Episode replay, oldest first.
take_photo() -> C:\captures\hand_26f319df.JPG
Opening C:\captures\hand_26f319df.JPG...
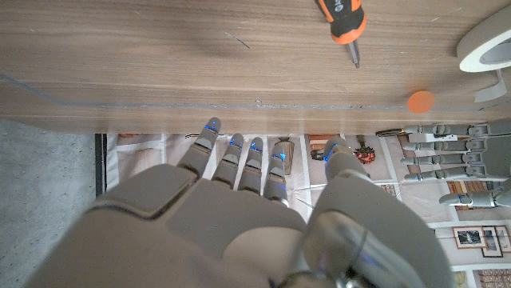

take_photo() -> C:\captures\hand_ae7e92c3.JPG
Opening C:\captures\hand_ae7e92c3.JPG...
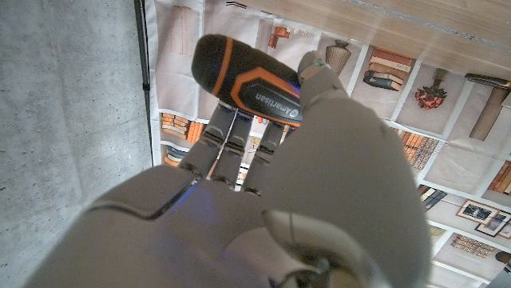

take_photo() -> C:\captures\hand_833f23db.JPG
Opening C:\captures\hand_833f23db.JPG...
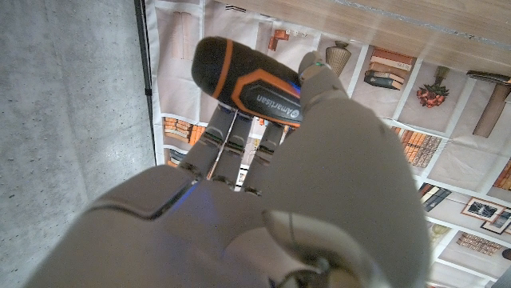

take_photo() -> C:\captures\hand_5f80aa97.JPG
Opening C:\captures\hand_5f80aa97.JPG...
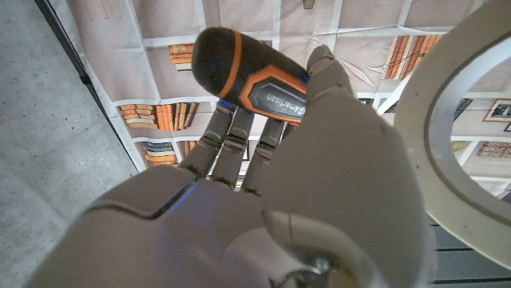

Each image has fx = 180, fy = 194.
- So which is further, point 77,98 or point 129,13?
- Point 77,98.
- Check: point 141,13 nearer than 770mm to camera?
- Yes.
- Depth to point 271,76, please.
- Around 109mm.
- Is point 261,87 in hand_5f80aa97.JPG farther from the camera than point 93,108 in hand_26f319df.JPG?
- No.
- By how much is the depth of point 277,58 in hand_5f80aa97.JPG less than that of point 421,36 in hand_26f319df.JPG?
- 118mm.
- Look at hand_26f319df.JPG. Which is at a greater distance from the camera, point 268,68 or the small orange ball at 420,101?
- The small orange ball at 420,101.
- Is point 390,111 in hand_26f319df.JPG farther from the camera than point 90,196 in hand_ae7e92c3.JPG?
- No.
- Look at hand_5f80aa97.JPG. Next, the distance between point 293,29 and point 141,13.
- Around 391mm.
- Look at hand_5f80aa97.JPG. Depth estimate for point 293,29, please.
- Around 465mm.
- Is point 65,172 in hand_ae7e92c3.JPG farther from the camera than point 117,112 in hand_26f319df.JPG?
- Yes.
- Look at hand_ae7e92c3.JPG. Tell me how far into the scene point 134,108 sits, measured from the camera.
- Around 831mm.
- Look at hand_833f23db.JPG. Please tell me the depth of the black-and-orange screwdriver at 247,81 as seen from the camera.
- Around 109mm.
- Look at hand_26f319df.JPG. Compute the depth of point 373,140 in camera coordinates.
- Around 728mm.
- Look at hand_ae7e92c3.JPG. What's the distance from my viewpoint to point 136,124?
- Around 852mm.
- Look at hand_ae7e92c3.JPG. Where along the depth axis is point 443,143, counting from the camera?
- Around 611mm.
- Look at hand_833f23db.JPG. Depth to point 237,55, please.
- Around 106mm.
